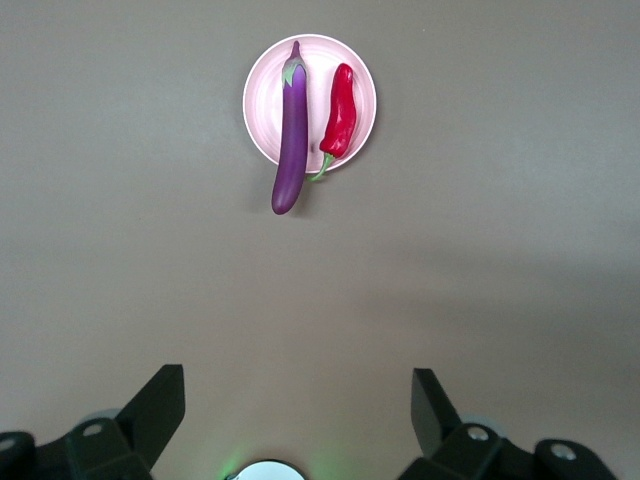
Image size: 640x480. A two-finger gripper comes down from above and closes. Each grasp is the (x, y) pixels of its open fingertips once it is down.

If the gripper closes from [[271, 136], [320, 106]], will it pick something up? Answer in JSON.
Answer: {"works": true}

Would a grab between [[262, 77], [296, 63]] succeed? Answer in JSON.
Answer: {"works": false, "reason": "too_narrow"}

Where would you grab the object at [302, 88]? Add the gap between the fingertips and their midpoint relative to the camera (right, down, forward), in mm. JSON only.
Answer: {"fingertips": [[275, 134], [317, 115]], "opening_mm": 69, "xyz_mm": [-40, -178, 577]}

